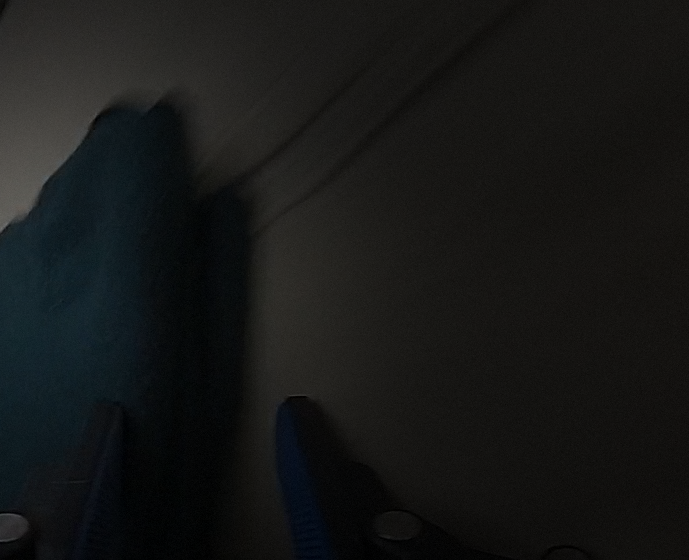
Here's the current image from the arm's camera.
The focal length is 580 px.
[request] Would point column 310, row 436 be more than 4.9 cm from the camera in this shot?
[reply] Yes
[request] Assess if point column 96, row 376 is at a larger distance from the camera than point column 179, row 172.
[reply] No
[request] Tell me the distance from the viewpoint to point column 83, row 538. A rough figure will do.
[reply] 7 cm
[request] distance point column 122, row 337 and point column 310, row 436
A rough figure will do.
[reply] 6 cm
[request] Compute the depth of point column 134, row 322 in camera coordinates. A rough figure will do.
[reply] 14 cm
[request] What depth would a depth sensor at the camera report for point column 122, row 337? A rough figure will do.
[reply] 14 cm
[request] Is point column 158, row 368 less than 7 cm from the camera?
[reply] No
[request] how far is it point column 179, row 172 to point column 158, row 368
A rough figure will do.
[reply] 6 cm
